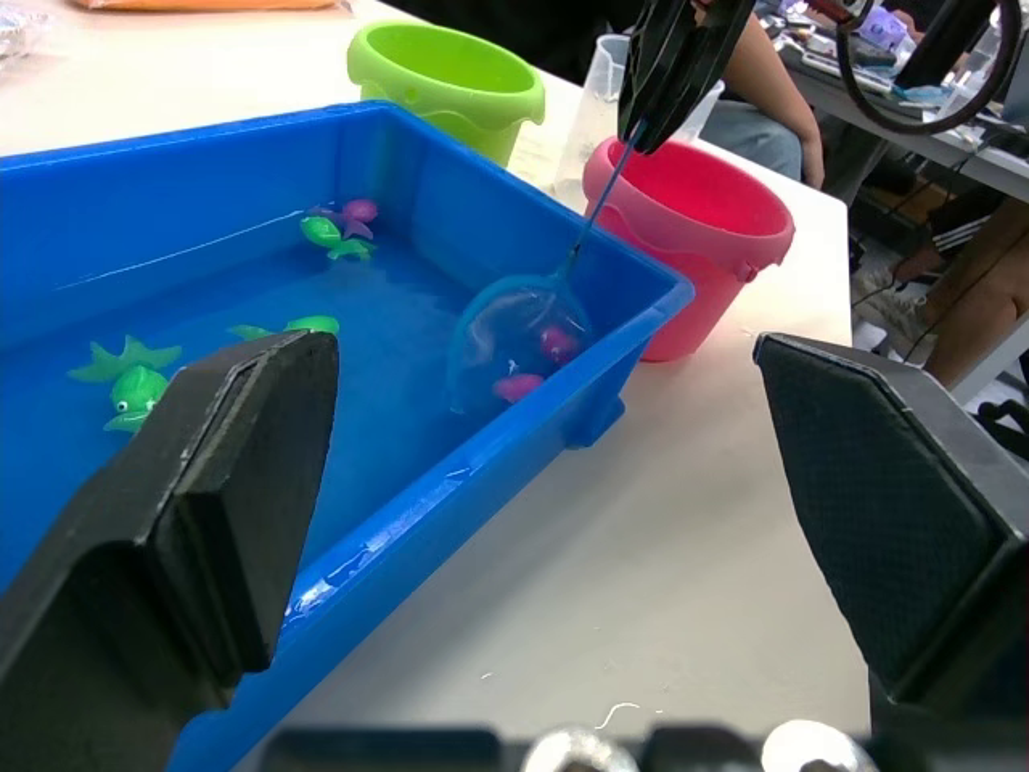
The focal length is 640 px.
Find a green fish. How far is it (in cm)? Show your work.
Location: (319, 229)
Edge pixels: (301, 221), (364, 260)
Size in pixels = √((364 - 301)² + (260 - 221)²) = 74 px
Real size ≈ 3.6 cm
Depth = focal length × real size / size in pixels = 640 × 3.6 / 74 = 31.1 cm
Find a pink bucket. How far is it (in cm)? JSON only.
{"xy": [733, 217], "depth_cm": 35.9}
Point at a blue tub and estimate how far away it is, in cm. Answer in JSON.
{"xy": [177, 277], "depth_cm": 26.7}
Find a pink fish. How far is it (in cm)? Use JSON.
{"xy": [359, 213], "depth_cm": 33.2}
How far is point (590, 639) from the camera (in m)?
0.21
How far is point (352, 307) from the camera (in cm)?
29.4
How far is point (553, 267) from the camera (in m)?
0.29
